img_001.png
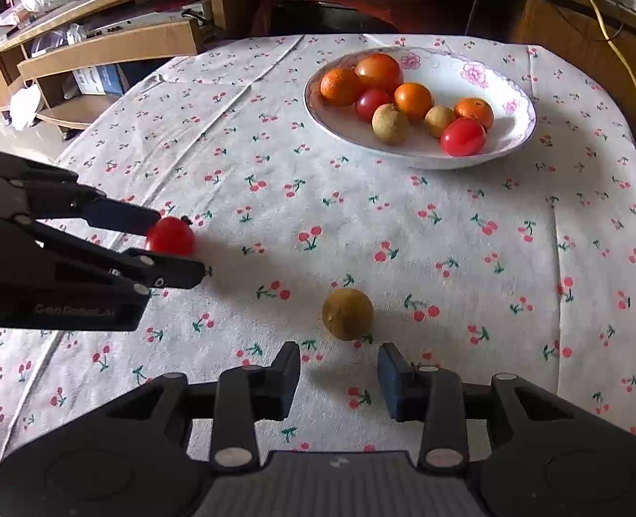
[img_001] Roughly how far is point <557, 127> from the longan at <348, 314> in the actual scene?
They're about 0.27 m apart.

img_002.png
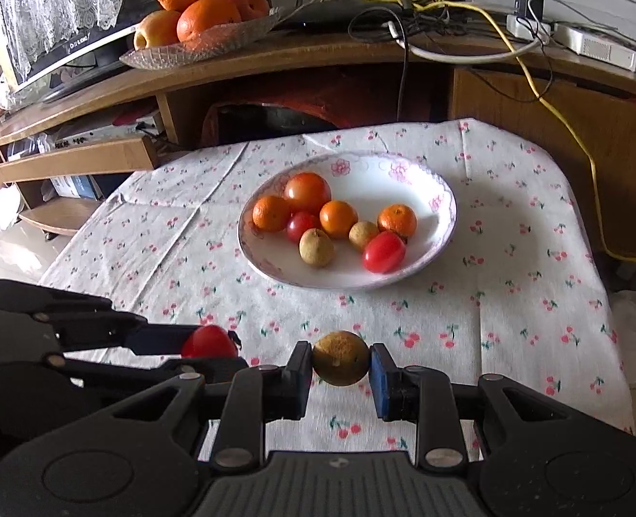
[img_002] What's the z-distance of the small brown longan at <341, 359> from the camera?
0.13 m or so.

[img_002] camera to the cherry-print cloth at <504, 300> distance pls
It's about 0.24 m away.

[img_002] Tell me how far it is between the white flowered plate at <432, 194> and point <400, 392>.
Around 0.24 m.

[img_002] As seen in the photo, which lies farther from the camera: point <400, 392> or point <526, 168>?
Point <526, 168> is further.

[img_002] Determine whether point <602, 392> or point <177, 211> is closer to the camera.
Point <602, 392>, it seems.

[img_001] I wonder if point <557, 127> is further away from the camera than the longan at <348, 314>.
yes

